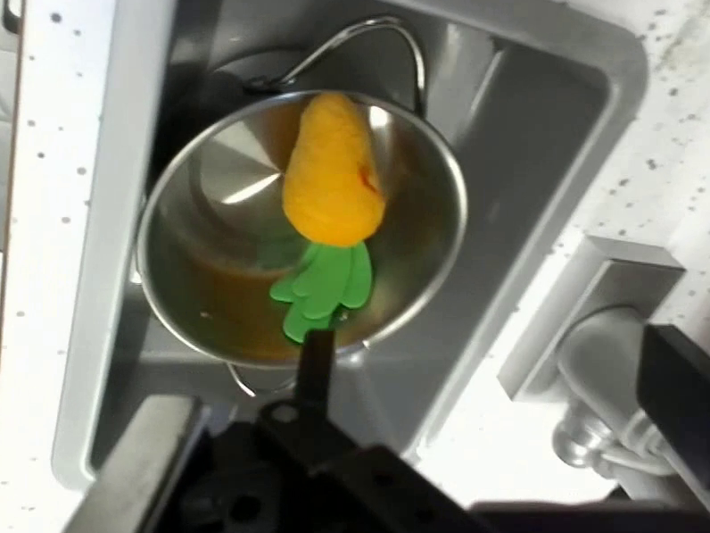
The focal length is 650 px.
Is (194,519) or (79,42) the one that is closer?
(194,519)

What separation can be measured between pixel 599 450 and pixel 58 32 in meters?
0.285

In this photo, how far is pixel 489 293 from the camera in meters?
0.279

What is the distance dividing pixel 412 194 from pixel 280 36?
7.5 centimetres

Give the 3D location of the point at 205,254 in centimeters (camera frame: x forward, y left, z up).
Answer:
(25.6, 5.7, 0.5)

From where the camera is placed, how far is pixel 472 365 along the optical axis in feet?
0.999

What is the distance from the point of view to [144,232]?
0.212 meters

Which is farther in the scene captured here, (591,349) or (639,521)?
(591,349)

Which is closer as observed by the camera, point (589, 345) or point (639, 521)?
point (639, 521)

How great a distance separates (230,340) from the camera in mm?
265

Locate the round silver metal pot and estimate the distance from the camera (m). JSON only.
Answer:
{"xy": [213, 219], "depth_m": 0.253}

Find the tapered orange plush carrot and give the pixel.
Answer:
[335, 179]

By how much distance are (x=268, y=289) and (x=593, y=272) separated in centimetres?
14.1

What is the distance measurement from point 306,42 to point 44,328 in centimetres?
13.1

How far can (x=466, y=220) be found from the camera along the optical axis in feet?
0.865

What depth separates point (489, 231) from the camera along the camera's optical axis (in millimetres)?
265

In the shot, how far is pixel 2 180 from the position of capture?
329 millimetres

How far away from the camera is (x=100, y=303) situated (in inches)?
8.84

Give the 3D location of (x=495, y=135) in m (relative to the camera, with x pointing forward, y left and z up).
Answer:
(0.243, -0.052, 0.049)
